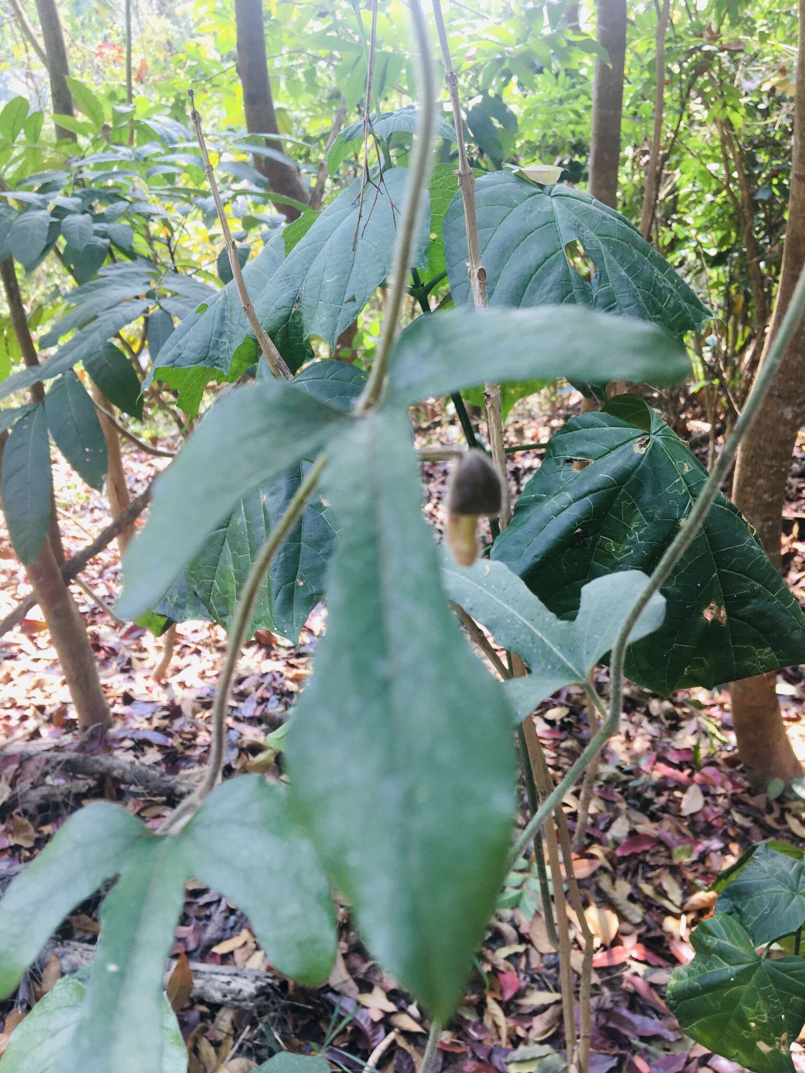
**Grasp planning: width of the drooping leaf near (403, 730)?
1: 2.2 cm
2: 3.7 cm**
2

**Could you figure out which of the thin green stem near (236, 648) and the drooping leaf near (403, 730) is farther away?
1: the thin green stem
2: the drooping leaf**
1

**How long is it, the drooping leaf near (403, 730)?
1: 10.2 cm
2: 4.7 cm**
1

